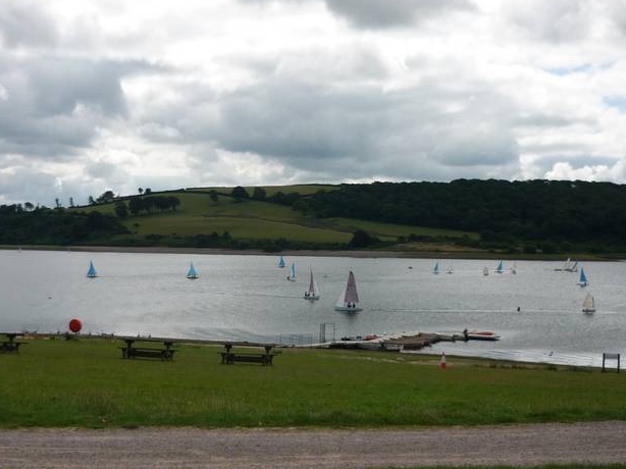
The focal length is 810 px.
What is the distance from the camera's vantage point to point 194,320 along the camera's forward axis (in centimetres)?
7483

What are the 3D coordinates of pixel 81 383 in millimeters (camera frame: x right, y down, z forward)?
(-5814, 3757, 19842)

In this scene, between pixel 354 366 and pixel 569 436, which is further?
pixel 354 366

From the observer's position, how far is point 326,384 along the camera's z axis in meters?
22.4

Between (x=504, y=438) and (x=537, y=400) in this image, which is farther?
(x=537, y=400)

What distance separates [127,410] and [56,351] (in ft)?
59.5

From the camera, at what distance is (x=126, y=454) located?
12126mm

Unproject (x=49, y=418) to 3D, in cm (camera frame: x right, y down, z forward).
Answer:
(-486, 341, 1457)

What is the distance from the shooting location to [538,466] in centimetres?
1206

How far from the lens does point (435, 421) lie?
15990 millimetres

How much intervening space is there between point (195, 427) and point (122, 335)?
43.6m

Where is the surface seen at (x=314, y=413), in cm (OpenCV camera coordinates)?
(2, 355, 1591)

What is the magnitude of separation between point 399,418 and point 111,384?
7737mm

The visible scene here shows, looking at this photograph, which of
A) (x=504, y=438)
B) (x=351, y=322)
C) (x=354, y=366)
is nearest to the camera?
(x=504, y=438)

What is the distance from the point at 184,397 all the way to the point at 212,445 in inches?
191

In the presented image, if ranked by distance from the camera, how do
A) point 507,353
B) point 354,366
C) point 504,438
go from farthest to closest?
point 507,353 > point 354,366 > point 504,438

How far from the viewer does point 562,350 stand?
60.0 m

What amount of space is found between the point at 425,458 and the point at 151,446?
4.35m

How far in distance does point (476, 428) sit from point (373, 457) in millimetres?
3734

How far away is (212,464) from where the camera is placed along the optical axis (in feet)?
38.3

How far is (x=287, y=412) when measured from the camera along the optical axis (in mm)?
15884

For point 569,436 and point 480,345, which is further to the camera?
point 480,345

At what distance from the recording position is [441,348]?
59089mm
